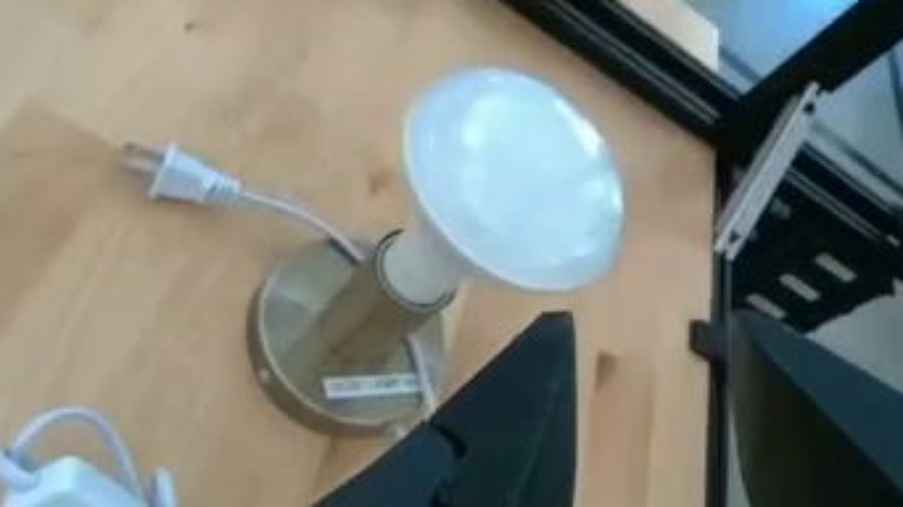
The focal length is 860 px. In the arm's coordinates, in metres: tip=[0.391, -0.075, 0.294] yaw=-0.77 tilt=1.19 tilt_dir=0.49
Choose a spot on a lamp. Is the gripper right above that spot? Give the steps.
Lamp: pixel (500, 202)
Spot straight below the gripper: below the picture
Offset right in the picture: about 0.052 m
Offset up in the picture: about 0.139 m
Picture right, in the arm's axes = (cos(yaw), sin(yaw)) = (cos(-0.77), sin(-0.77)) = (0.718, -0.696)
Picture up, in the arm's axes = (-sin(yaw), cos(yaw)) = (0.696, 0.718)
Move = offset right * picture right + offset up * picture up = 0.052 * (0.718, -0.696) + 0.139 * (0.696, 0.718) = (0.134, 0.064) m
New position = tip + move = (0.391, -0.075) + (0.134, 0.064) = (0.525, -0.011) m
Distance to move = sqrt(0.134^2 + 0.064^2) = 0.148 m
Lined up (within 0.02 m)? 0.148 >= 0.02, so no
